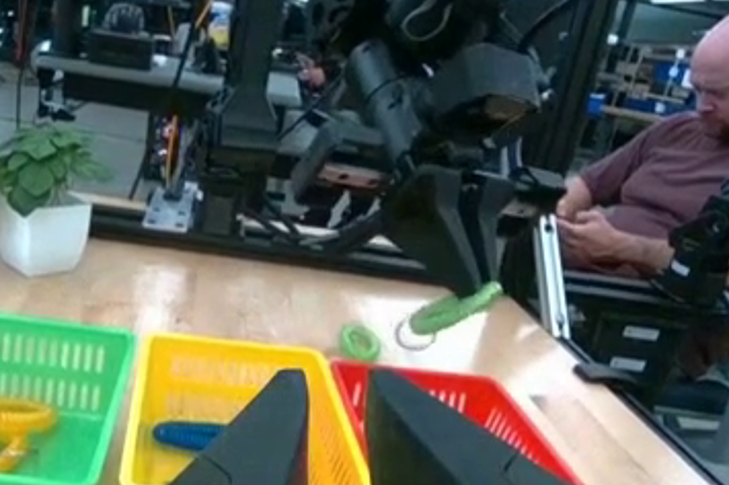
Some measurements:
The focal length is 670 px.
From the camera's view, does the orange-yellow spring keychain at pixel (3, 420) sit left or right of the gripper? Left.
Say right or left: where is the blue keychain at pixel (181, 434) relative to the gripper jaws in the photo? Left.
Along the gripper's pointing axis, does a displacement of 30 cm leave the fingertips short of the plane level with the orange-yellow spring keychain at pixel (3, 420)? No.
